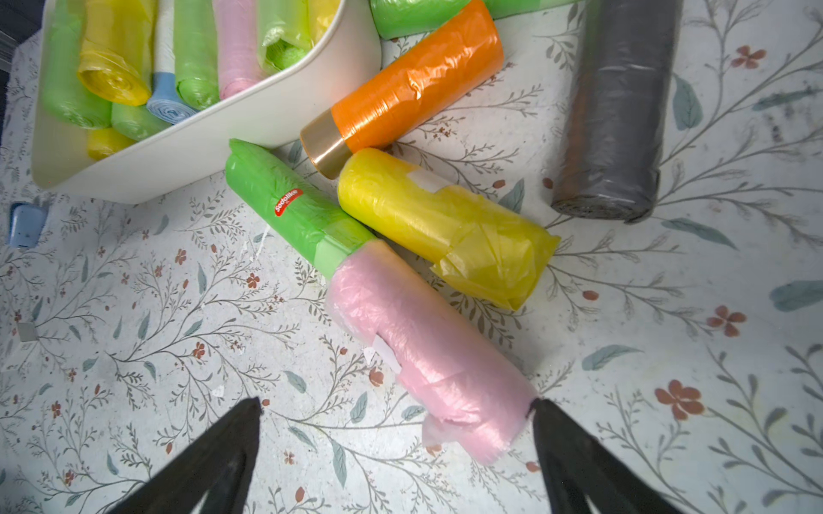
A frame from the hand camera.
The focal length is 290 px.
After a horizontal flip of the picture, which one should I tell a viewer is the rightmost, the green roll at (298, 211) or the pink roll at (476, 395)?
Options: the green roll | the pink roll
Answer: the green roll
For an observer opposite the camera and looking at it, does the green roll at (298, 211) appear to the left of the pink roll at (476, 395)?
Options: no | yes
Answer: no
